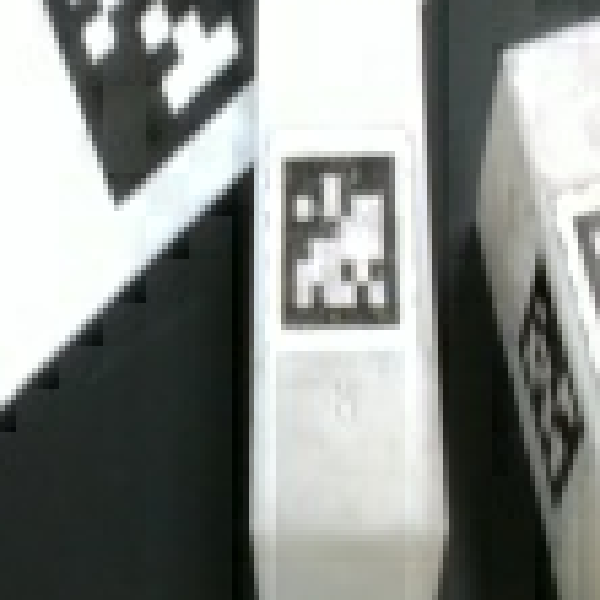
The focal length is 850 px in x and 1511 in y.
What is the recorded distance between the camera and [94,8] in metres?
0.201

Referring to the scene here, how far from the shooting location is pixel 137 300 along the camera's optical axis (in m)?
0.178

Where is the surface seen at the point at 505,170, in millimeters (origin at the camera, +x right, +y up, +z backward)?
(37, 13, -159)

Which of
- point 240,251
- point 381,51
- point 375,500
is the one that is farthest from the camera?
point 240,251

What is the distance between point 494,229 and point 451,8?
0.042m

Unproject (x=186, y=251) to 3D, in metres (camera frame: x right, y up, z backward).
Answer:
(-0.024, 0.006, -0.181)

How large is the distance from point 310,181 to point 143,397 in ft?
0.152

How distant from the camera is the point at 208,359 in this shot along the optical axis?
174 mm

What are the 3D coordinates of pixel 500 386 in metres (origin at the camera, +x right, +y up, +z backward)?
(0.039, -0.010, -0.170)

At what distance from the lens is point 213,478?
16.6cm

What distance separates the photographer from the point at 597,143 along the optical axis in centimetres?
15.1

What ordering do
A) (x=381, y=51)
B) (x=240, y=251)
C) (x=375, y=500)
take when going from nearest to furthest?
(x=375, y=500) → (x=381, y=51) → (x=240, y=251)

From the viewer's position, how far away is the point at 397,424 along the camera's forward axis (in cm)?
13.5

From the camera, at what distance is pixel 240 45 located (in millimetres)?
196

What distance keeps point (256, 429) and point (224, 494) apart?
1.23 inches

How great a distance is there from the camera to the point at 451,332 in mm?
174

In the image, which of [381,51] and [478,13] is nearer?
[381,51]

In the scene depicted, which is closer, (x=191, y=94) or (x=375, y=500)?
(x=375, y=500)

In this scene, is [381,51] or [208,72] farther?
[208,72]

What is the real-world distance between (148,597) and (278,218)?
0.159ft

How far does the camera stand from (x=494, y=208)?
0.166 m

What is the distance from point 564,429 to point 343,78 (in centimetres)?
5.1

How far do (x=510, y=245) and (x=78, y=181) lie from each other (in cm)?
9.2
